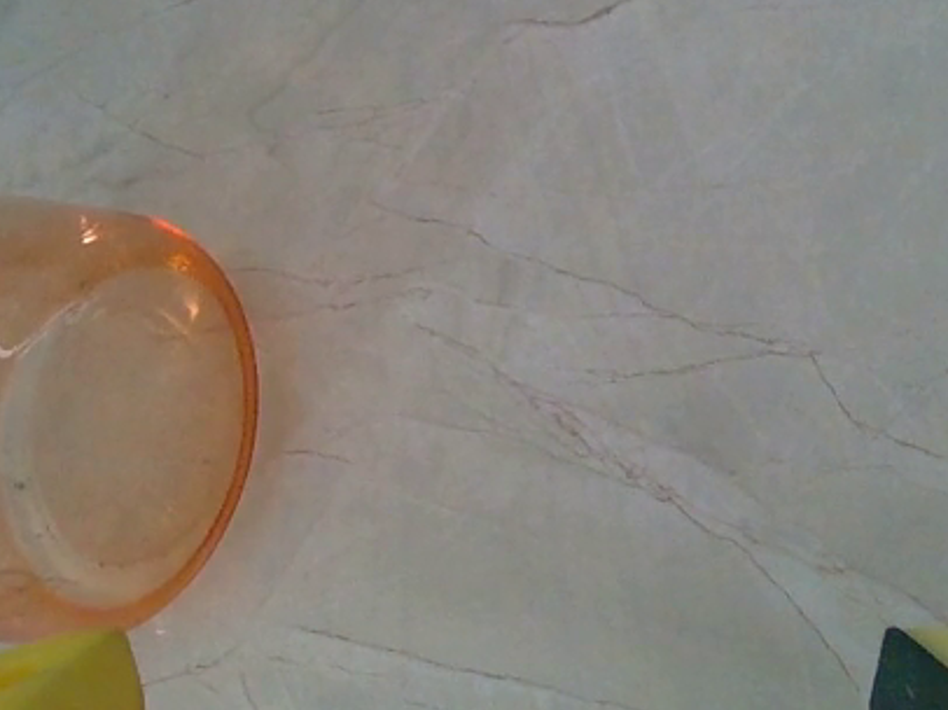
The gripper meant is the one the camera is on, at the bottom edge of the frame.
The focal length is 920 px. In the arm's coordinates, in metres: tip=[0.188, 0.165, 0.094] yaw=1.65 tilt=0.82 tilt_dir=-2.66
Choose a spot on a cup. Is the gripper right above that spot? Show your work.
Cup: pixel (108, 444)
Going straight down, the gripper lands at: (686, 639)
Gap right in the picture ≈ -0.145 m
Gap up in the picture ≈ 0.046 m
Picture right, in the arm's axes = (cos(yaw), sin(yaw)) = (cos(1.65), sin(1.65)) = (-0.079, 0.997)
Picture up, in the arm's axes = (-sin(yaw), cos(yaw)) = (-0.997, -0.079)
Move = gap right * picture right + gap up * picture up = -0.145 * (-0.079, 0.997) + 0.046 * (-0.997, -0.079) = (-0.034, -0.148) m
Goal = tip + move = (0.188, 0.165) + (-0.034, -0.148) = (0.154, 0.017) m
Distance to move = sqrt((-0.034)^2 + (-0.148)^2) = 0.152 m
Lined up (within 0.02 m)? 0.152 >= 0.02, so no
